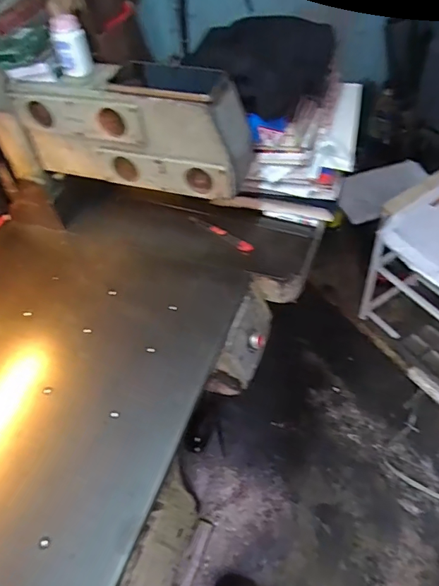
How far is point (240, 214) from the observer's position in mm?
928

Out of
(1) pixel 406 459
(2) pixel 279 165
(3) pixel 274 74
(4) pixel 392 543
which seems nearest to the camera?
(3) pixel 274 74

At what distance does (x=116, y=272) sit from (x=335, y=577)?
3.417 ft

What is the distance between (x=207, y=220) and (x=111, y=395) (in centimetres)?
40.9

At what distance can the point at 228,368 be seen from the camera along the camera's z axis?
0.738 m

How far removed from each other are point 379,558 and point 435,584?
149mm

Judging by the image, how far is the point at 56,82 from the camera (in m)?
0.757

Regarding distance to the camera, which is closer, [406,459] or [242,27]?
[242,27]

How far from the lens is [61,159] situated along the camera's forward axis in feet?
2.840

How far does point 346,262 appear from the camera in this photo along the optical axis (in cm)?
199.6

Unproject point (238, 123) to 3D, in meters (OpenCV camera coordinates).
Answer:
(0.031, -0.271, 0.743)

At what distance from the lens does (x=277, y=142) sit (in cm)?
82.4

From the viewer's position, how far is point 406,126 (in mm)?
2017

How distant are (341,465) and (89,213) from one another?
1.142 meters

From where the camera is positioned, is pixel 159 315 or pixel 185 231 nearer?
pixel 159 315

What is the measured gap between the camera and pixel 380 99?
7.345 ft

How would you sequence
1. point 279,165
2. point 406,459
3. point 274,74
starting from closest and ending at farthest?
point 274,74, point 279,165, point 406,459

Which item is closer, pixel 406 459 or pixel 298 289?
pixel 298 289

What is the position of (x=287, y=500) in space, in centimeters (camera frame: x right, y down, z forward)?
(20.8, 63.6, 142.6)

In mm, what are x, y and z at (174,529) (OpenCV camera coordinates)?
(-59, 311, 611)

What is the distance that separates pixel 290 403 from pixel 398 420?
14.11 inches

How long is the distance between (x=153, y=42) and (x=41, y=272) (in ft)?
3.868

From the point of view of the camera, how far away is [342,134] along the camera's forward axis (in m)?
0.901
